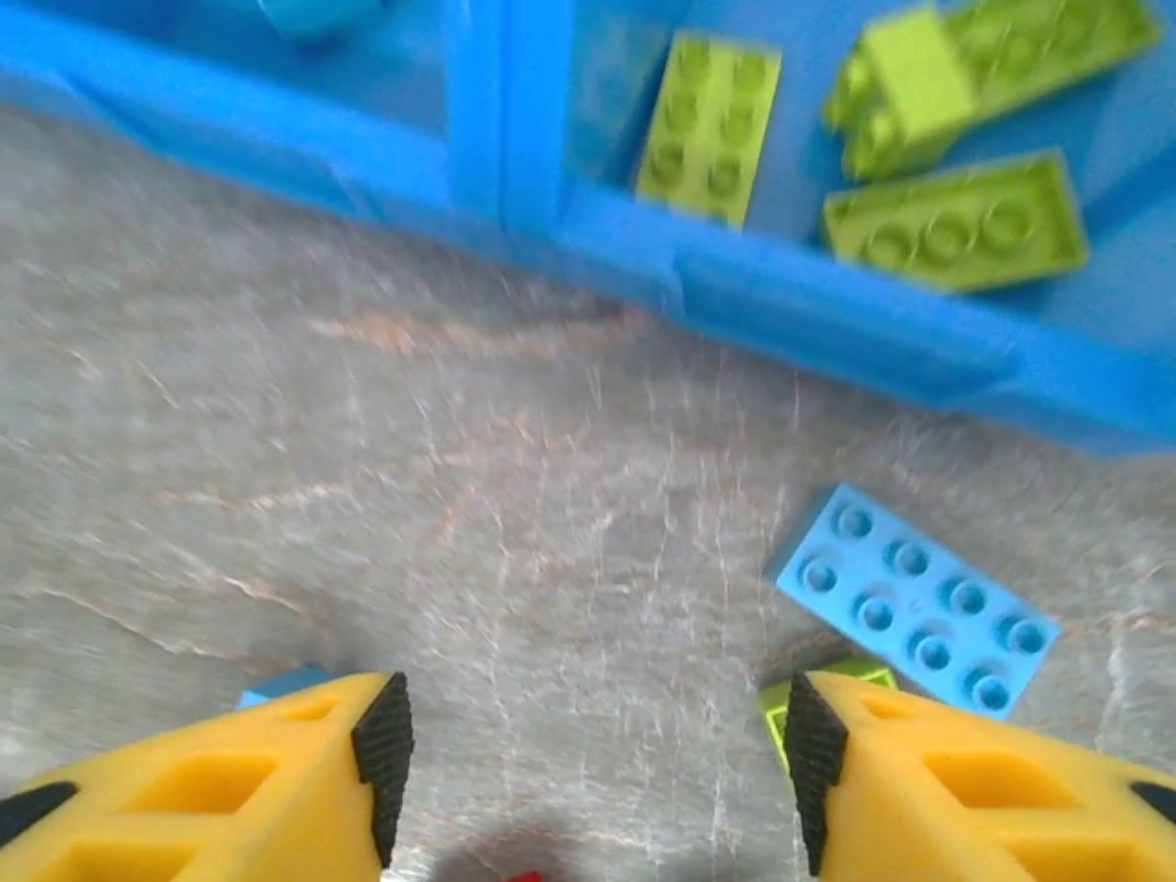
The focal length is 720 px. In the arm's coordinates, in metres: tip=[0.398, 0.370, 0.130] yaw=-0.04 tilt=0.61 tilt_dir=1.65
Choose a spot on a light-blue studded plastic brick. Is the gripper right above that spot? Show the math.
Light-blue studded plastic brick: at (914, 599)
Where the gripper would land: (630, 619)
Offset right in the image ≈ 0.072 m
Offset up in the image ≈ 0.007 m
Image right, in the arm's axes = (cos(yaw), sin(yaw)) = (cos(-0.04), sin(-0.04)) = (0.999, -0.040)
Image up, in the arm's axes = (-sin(yaw), cos(yaw)) = (0.040, 0.999)
Move = offset right * image right + offset up * image up = 0.072 * (0.999, -0.040) + 0.007 * (0.040, 0.999) = (0.072, 0.004) m
Target = tip + move = (0.398, 0.370) + (0.072, 0.004) = (0.470, 0.374) m
Distance to move = sqrt(0.072^2 + 0.004^2) = 0.072 m
Lined up (within 0.02 m)? 0.072 >= 0.02, so no
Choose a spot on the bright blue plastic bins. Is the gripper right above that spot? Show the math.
Bright blue plastic bins: at (498, 184)
Where the gripper would land: (630, 619)
Offset right in the image ≈ -0.024 m
Offset up in the image ≈ 0.095 m
Image right, in the arm's axes = (cos(yaw), sin(yaw)) = (cos(-0.04), sin(-0.04)) = (0.999, -0.040)
Image up, in the arm's axes = (-sin(yaw), cos(yaw)) = (0.040, 0.999)
Move = offset right * image right + offset up * image up = -0.024 * (0.999, -0.040) + 0.095 * (0.040, 0.999) = (-0.020, 0.096) m
Target = tip + move = (0.398, 0.370) + (-0.020, 0.096) = (0.378, 0.466) m
Distance to move = sqrt((-0.020)^2 + 0.096^2) = 0.098 m
Lined up (within 0.02 m)? 0.098 >= 0.02, so no
